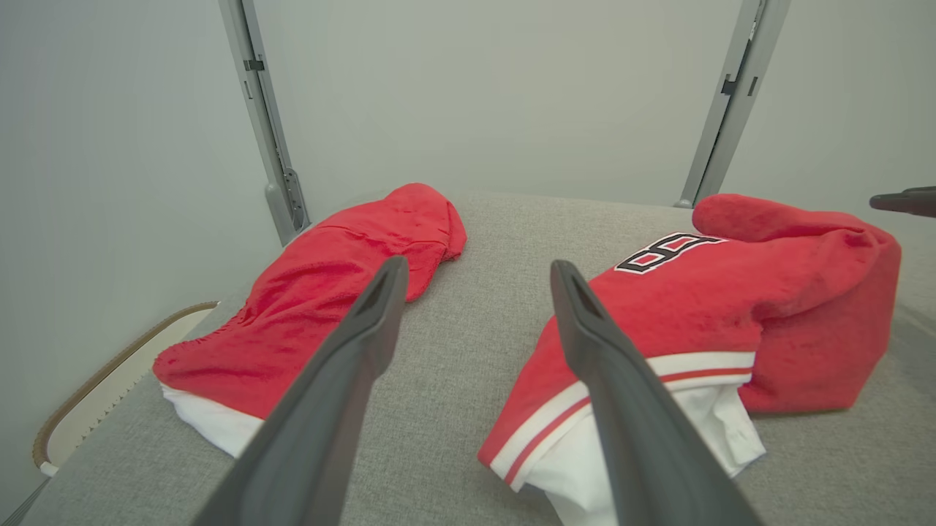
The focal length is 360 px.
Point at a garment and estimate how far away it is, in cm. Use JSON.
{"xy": [225, 373], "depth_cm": 21.6}
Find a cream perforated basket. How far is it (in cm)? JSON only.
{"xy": [85, 408], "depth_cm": 44.6}
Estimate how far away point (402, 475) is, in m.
0.19
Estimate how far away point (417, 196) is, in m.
0.37
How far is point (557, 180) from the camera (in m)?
0.82
